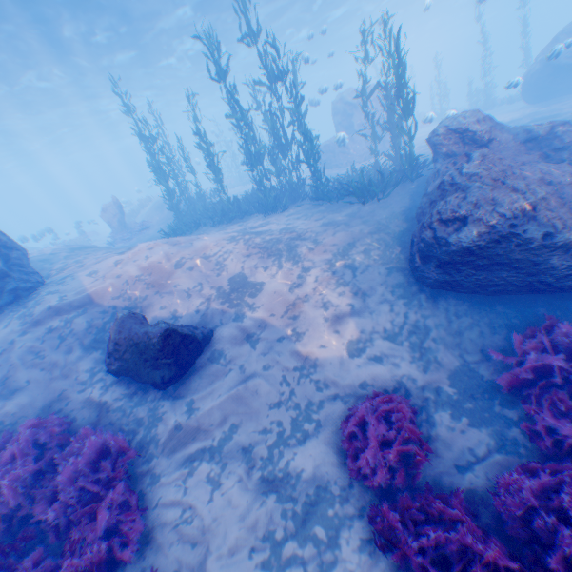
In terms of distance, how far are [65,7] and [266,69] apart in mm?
14096

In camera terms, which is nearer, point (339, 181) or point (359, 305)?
point (359, 305)

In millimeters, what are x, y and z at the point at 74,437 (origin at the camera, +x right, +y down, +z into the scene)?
(-3772, 2698, 5384)

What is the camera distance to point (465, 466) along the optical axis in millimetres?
4544

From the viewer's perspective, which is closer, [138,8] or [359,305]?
[359,305]

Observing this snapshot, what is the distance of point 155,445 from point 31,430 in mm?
2356

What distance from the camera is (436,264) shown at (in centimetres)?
662

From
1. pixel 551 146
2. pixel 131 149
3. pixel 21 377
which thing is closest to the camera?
pixel 21 377

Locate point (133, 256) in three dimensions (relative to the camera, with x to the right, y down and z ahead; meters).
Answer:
(-4.81, -0.93, 9.54)

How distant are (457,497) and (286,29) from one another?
39151 millimetres

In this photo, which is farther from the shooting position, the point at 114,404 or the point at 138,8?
the point at 138,8

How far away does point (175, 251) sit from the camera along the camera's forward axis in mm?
9402

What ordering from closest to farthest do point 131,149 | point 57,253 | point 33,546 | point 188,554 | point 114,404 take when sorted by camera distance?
point 188,554 → point 33,546 → point 114,404 → point 57,253 → point 131,149

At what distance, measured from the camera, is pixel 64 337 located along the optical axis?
25.2ft

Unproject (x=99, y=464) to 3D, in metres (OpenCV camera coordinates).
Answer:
(-3.22, 3.09, 5.21)

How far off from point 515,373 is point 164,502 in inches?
236

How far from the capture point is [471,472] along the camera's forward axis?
4.45 metres

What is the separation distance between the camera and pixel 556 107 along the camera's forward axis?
54.0 feet

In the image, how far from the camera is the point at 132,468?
17.7 ft

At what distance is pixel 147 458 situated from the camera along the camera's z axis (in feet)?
18.0

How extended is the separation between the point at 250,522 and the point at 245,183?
1265 inches

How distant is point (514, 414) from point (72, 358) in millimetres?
9079

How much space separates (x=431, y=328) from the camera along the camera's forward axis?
20.7ft
